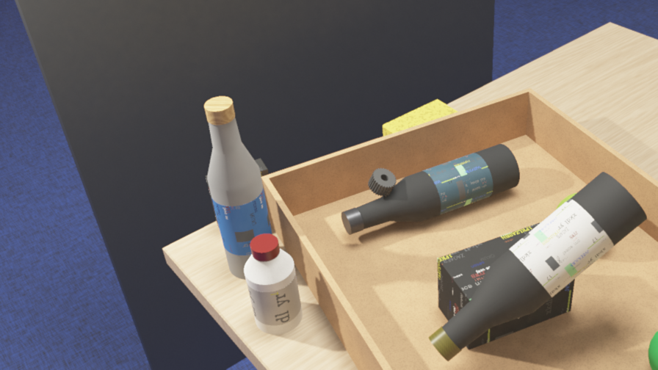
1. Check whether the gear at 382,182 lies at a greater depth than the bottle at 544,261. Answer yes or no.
yes
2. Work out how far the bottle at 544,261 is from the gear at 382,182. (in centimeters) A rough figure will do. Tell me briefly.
The distance is about 27 cm.
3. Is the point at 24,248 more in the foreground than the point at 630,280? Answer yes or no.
no
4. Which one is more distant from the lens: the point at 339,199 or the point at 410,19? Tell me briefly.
The more distant is the point at 410,19.
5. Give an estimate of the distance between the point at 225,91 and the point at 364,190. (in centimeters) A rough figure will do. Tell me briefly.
I'd say 38 cm.
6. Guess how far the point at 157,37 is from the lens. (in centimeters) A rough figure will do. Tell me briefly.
Close to 118 cm.
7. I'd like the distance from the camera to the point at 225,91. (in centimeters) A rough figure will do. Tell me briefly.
It's about 130 cm away.
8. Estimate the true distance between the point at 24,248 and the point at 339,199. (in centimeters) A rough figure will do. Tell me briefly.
127 cm
